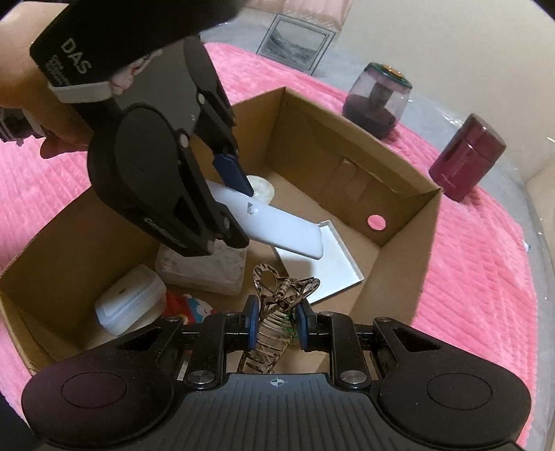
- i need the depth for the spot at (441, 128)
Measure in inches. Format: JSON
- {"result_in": 29.3}
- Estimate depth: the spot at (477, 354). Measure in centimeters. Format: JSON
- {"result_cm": 27.1}
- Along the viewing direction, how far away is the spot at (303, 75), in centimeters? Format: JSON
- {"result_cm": 60.4}
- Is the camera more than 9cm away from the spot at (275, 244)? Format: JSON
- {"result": true}
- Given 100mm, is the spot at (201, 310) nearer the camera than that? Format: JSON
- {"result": false}
